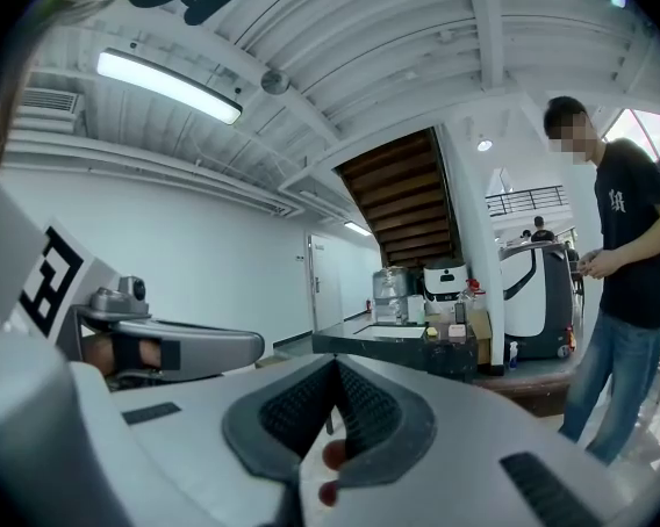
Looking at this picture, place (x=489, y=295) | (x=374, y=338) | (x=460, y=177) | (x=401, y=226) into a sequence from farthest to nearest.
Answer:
(x=401, y=226) → (x=460, y=177) → (x=489, y=295) → (x=374, y=338)

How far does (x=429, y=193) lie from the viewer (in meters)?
2.16

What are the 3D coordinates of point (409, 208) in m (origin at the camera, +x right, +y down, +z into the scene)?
(1.189, -0.841, 2.424)

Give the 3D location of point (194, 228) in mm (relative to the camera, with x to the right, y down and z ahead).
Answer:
(-1786, -476, 1984)

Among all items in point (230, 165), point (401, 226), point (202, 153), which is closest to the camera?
point (202, 153)

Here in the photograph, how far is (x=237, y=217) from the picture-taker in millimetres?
2495

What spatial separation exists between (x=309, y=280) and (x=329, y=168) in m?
2.09

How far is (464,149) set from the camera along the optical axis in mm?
1180

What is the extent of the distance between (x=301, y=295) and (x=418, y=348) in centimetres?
266.5

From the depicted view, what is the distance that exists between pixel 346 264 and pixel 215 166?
11.548 feet

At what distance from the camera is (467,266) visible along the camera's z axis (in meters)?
2.15

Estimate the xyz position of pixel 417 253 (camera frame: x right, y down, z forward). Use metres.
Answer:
(1.647, -0.195, 3.059)

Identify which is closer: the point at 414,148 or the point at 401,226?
the point at 414,148

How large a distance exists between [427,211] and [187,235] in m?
3.36

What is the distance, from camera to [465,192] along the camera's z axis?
139.6 cm

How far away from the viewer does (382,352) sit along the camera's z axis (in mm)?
868

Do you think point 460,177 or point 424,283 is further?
point 424,283

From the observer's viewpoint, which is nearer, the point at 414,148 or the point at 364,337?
the point at 364,337

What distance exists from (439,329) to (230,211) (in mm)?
2902

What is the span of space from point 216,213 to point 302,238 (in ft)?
5.44

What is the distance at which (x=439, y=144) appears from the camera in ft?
6.01

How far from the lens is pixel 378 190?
7.854 feet

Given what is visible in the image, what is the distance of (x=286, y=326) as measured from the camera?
2.83 metres
